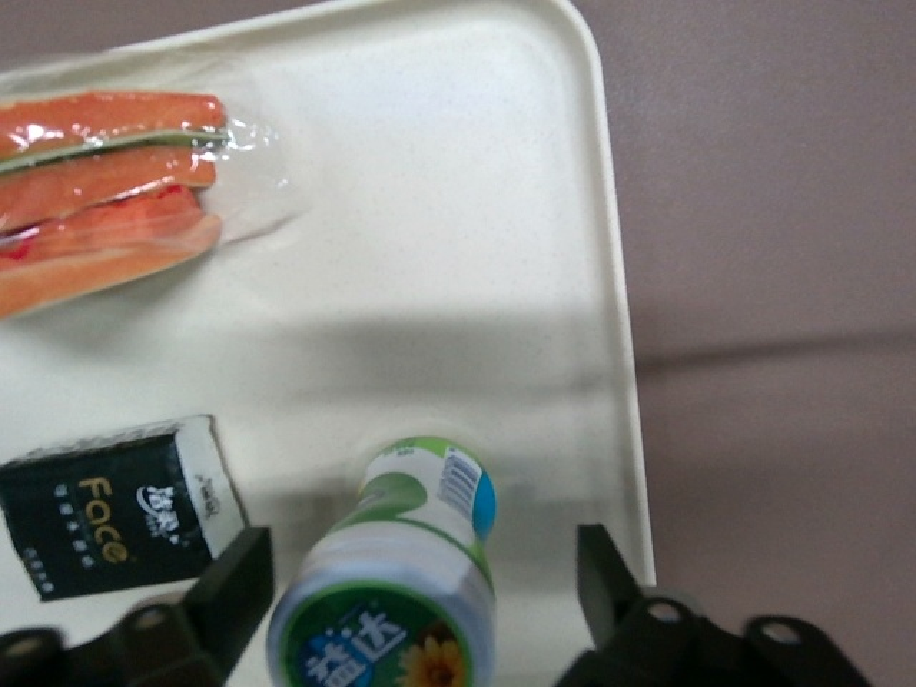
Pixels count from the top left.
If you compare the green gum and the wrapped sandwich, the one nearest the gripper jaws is the green gum.
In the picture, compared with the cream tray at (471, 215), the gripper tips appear lower.
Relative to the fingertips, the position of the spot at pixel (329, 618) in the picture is lower.
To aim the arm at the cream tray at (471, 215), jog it 0.01m right and 0.09m up.
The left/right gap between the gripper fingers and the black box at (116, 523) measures 0.11m left.
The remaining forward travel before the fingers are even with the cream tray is 0.04m.
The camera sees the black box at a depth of 0.18m.
